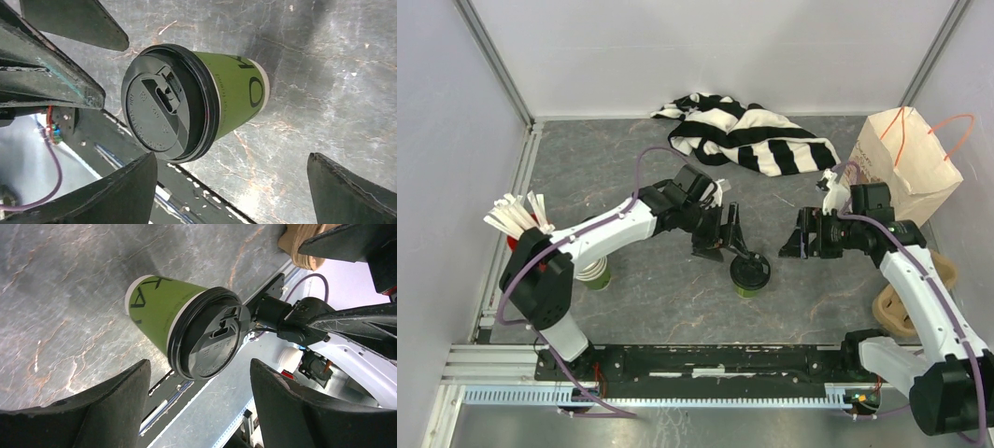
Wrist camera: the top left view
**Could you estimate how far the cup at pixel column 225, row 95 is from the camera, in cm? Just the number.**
21.6

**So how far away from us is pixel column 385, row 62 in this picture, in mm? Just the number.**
220

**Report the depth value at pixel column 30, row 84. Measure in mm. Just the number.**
180

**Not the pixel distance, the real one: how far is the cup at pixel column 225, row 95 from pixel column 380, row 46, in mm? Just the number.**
127

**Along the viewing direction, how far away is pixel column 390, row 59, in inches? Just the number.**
8.6

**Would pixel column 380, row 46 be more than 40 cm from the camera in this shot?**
No

